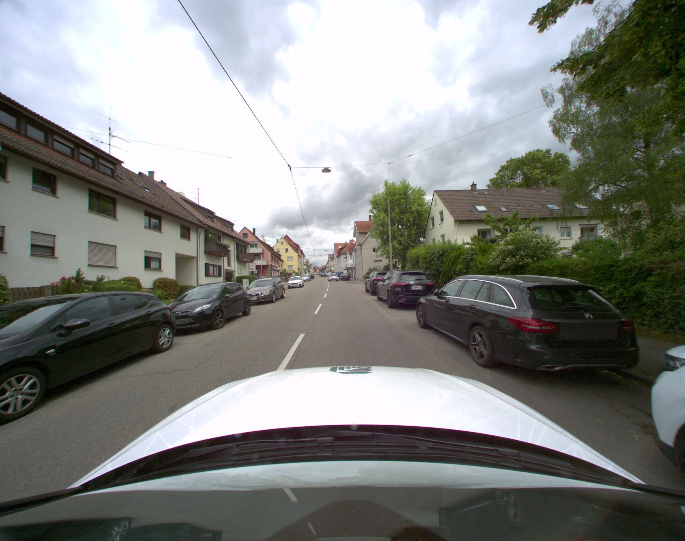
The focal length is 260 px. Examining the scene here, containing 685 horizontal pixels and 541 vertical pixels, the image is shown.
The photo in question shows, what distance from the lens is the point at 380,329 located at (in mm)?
6623

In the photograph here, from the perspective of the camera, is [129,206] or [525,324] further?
[129,206]

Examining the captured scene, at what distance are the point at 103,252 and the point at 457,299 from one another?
17.9m

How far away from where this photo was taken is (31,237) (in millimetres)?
10599

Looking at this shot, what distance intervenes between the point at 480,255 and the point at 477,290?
7.75m

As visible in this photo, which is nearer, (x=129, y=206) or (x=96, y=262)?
(x=96, y=262)

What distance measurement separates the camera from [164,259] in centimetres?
1869

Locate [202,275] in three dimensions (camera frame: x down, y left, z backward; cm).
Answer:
(56, 1354, -2397)

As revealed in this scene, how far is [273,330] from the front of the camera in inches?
271

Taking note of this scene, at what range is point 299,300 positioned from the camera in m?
14.5

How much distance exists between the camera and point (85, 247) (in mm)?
12826

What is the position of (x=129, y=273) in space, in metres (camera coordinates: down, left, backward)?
(0.25, 13.19, -15.52)

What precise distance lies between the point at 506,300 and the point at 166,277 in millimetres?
21644

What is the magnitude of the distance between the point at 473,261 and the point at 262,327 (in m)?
9.88

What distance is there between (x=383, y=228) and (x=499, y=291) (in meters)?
29.7

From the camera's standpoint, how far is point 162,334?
18.8ft

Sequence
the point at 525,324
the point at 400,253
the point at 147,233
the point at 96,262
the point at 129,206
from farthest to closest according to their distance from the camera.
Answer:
the point at 400,253, the point at 147,233, the point at 129,206, the point at 96,262, the point at 525,324

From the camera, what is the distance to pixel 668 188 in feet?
51.4

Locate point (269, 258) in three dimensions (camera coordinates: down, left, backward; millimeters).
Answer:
(-2426, 18201, -60189)

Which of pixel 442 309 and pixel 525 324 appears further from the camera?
pixel 442 309

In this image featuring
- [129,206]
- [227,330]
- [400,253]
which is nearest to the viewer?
[227,330]

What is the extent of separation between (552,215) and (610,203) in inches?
158

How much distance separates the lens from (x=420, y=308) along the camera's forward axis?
7.11m
